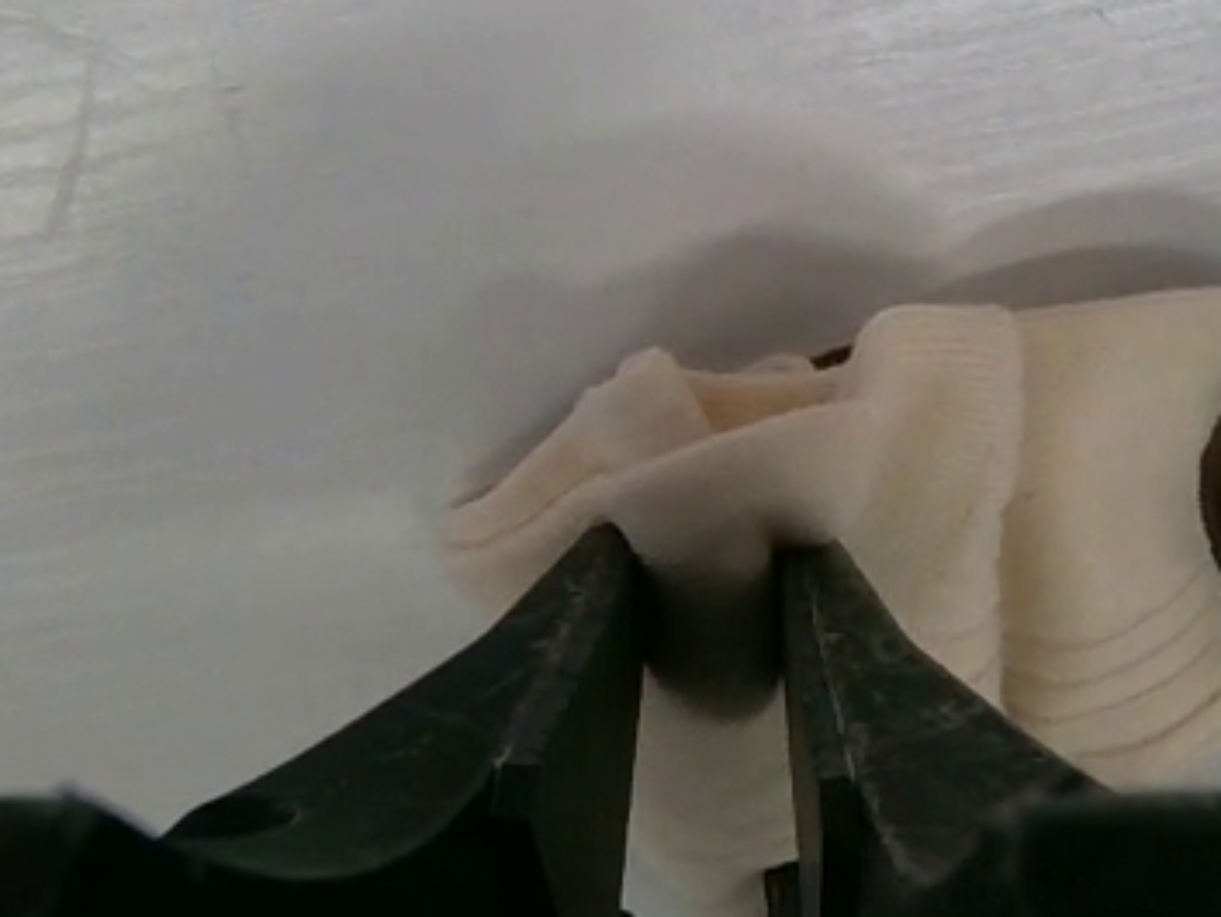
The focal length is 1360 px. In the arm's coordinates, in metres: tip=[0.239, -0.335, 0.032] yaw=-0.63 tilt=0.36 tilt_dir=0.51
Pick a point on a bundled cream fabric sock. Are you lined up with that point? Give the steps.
Bundled cream fabric sock: pixel (1181, 524)
Spot straight below the gripper: (710, 554)
Gap right in the picture ≈ 0.060 m
Gap up in the picture ≈ -0.011 m (measured parallel to the ground, though from here the point appears above the landing spot)
Picture right, in the arm's axes = (cos(yaw), sin(yaw)) = (cos(-0.63), sin(-0.63)) = (0.808, -0.589)
Picture up, in the arm's axes = (-sin(yaw), cos(yaw)) = (0.589, 0.808)
Move = gap right × picture right + gap up × picture up = 0.060 × (0.808, -0.589) + (-0.011) × (0.589, 0.808) = (0.042, -0.044) m
New position = tip + move = (0.239, -0.335) + (0.042, -0.044) = (0.281, -0.379) m
Length of the move = √(0.042² + (-0.044)²) = 0.061 m
Lined up (within 0.02 m)? 0.061 ≥ 0.02, so no
